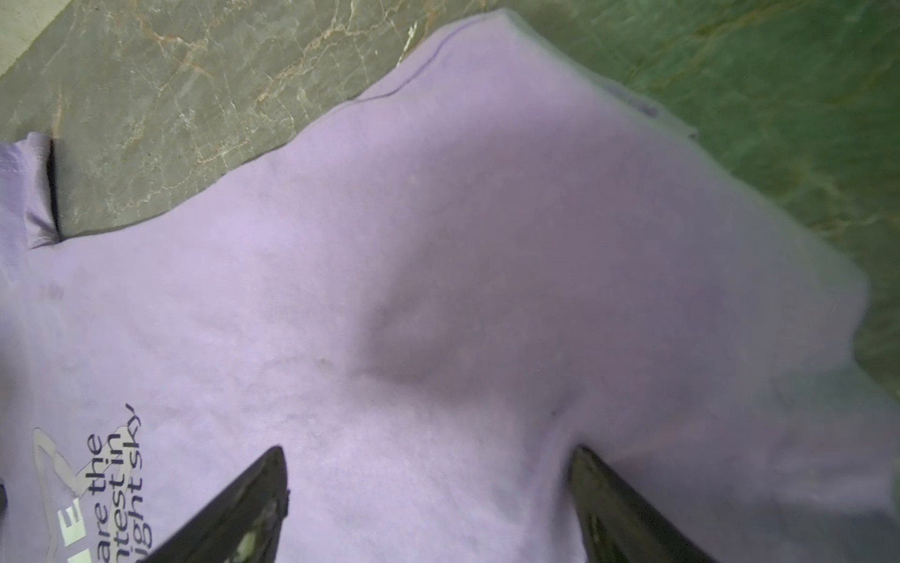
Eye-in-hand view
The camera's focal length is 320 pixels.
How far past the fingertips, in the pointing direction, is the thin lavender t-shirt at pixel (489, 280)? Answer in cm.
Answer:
3.2 centimetres
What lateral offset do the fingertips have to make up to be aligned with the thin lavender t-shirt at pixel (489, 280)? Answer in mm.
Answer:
20 millimetres right
